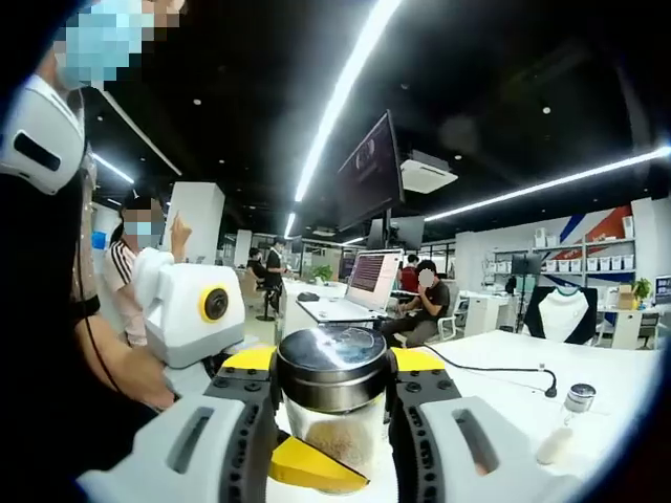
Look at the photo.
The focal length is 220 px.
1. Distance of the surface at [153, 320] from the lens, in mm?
102 millimetres
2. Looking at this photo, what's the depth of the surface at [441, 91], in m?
1.536 metres
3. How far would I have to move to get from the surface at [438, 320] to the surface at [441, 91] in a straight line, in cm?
221.4 centimetres
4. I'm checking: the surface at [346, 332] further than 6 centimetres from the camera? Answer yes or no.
yes
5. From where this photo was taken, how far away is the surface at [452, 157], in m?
2.620 metres
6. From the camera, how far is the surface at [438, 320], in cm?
181.5 centimetres
